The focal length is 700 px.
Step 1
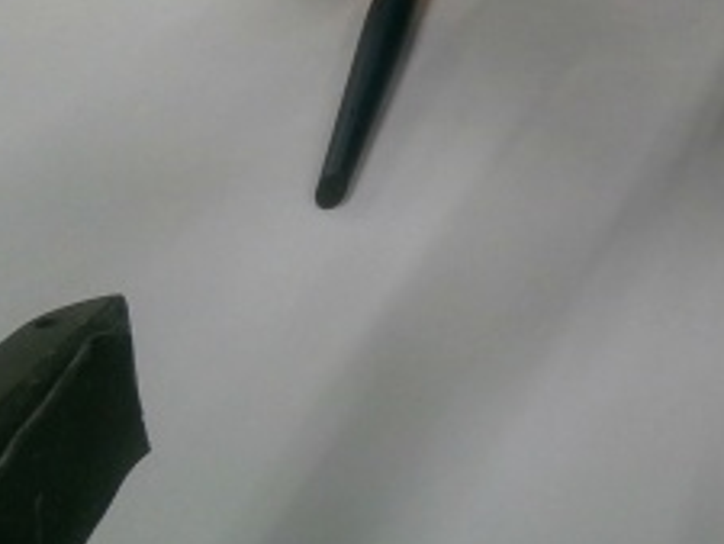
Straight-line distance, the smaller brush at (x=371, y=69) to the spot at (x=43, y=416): 0.19 metres.
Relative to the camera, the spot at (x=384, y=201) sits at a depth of 0.22 metres.
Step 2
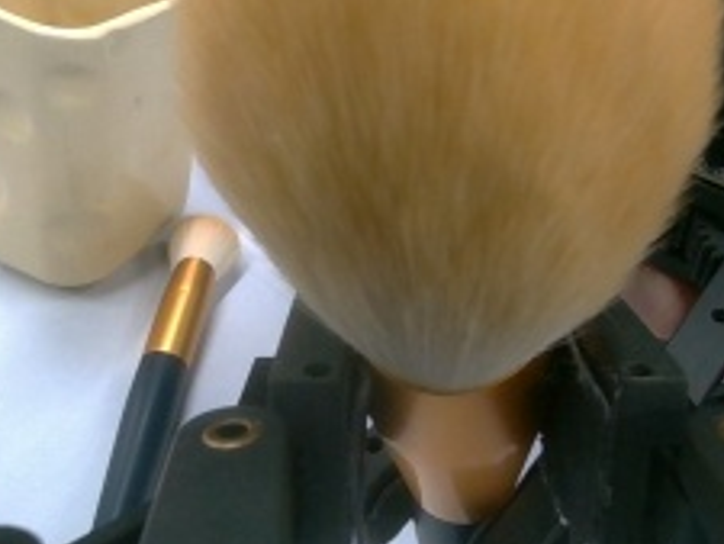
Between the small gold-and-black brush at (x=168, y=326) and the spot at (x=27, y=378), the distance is 0.05 metres.
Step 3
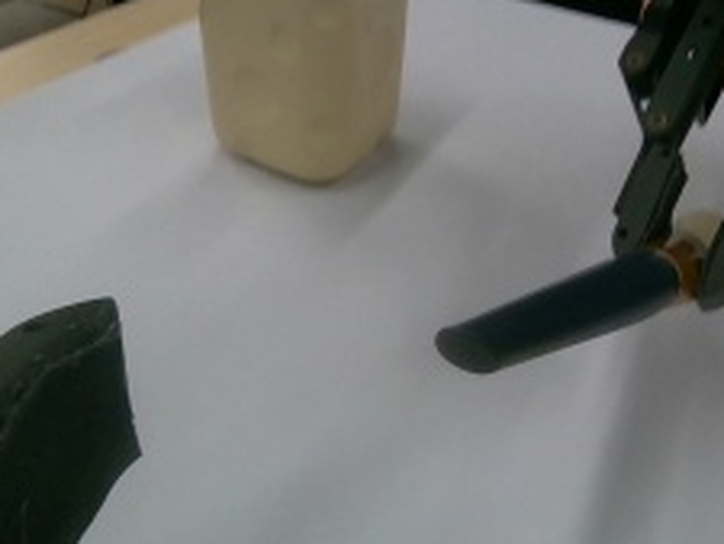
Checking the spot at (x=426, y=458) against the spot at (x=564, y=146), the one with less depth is the spot at (x=426, y=458).
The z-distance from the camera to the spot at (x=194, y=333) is 0.28 metres.
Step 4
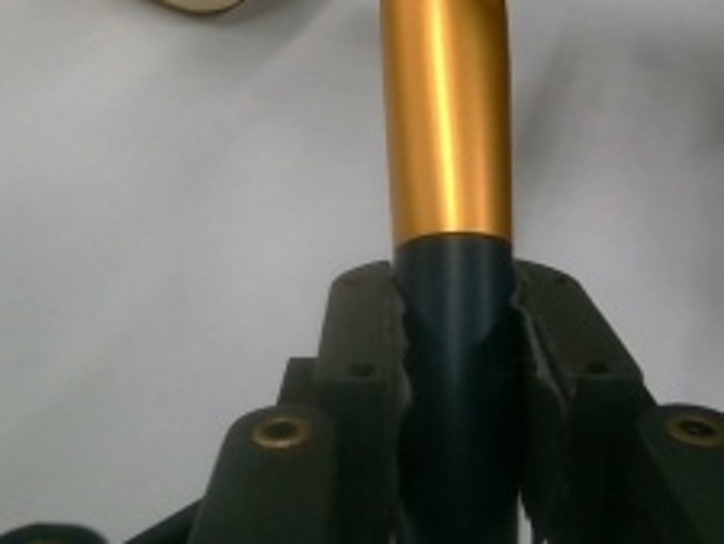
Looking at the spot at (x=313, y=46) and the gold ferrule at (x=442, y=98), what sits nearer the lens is the gold ferrule at (x=442, y=98).
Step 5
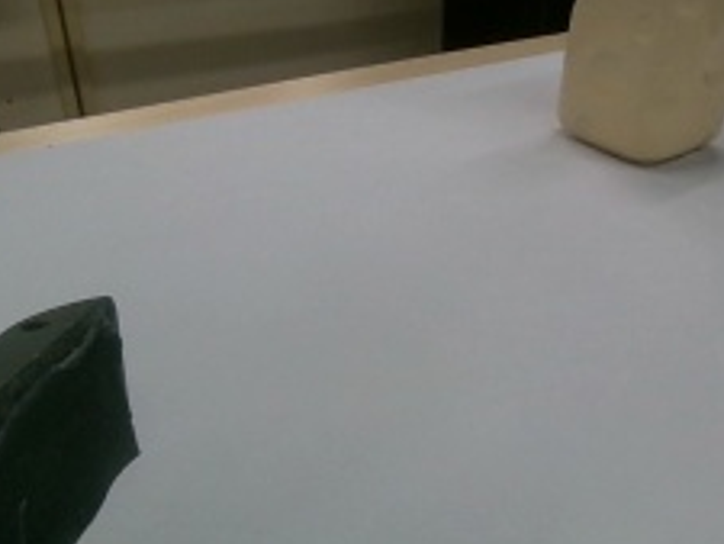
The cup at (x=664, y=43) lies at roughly 0.36 metres from the camera.
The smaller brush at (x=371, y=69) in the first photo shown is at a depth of 0.23 metres.
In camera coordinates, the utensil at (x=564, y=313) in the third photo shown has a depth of 0.16 metres.
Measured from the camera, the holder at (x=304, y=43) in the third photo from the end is 0.30 metres away.
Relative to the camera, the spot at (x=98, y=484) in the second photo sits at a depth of 0.22 metres.
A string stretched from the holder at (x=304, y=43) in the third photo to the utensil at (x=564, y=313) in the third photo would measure 0.19 metres.
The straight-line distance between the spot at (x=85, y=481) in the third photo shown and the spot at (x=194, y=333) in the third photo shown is 0.20 metres.
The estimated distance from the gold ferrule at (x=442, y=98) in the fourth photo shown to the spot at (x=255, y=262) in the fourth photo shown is 0.13 metres.
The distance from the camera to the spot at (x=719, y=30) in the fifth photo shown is 0.36 metres.
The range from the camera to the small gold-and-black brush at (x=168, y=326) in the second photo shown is 0.25 metres.
